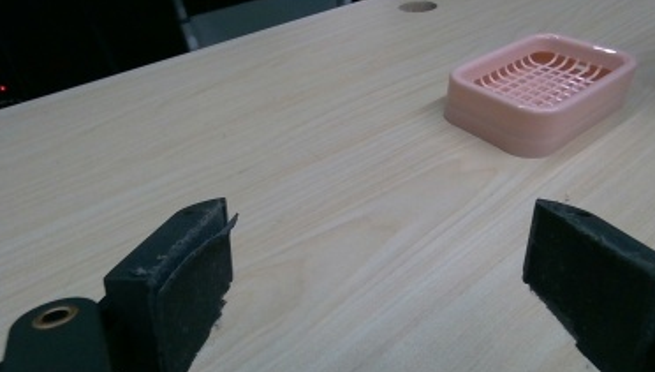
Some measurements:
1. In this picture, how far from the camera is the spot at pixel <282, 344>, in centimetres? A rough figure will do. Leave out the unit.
17
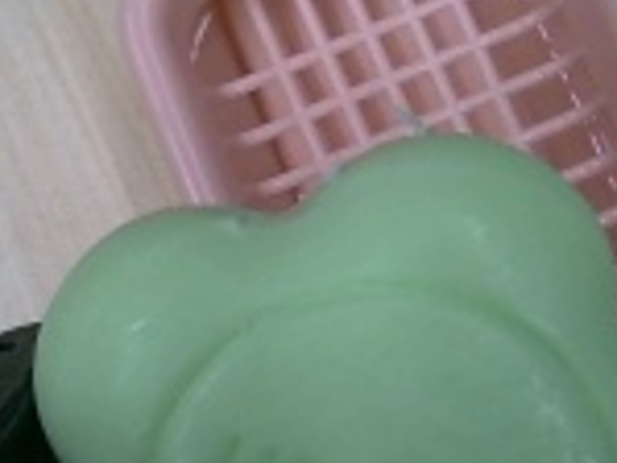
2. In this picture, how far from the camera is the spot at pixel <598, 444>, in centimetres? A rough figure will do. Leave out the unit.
6
